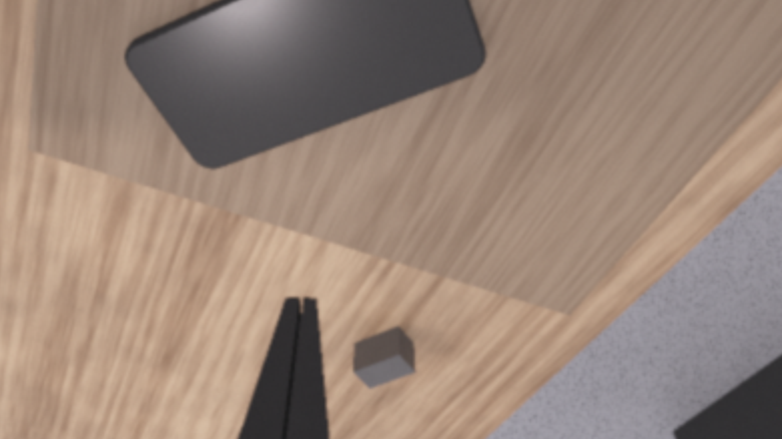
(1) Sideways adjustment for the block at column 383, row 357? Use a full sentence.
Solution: Centering the tool tip on the block at column 383, row 357 calls for a sideways translation of 2.5 centimeters to the right.
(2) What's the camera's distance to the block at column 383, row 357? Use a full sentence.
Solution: The z-distance from the camera to the block at column 383, row 357 is 40.3 centimeters.
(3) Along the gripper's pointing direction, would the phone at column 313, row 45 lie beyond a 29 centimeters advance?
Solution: No
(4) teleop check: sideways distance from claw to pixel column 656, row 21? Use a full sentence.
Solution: For the fingers to line up with pixel column 656, row 21, the hand should shift 14.0 centimeters to the right.
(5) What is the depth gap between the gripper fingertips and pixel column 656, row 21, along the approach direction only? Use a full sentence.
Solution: The gripper's remaining advance to be level with pixel column 656, row 21 is 19.0 centimeters.
